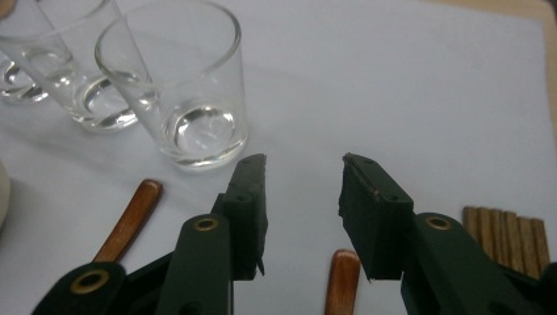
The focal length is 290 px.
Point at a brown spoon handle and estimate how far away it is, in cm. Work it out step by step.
Pixel: (143, 200)
Edge pixels: (120, 218), (139, 230)
Span in the image = sqrt((139 - 120)**2 + (230 - 218)**2) = 22 px
True span ~ 1.4 cm
Distance from the camera = focal length * true span / span in the image = 290 * 1.4 / 22 = 18.5 cm
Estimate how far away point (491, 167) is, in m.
0.20
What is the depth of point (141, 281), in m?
0.06
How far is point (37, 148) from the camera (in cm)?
21.2
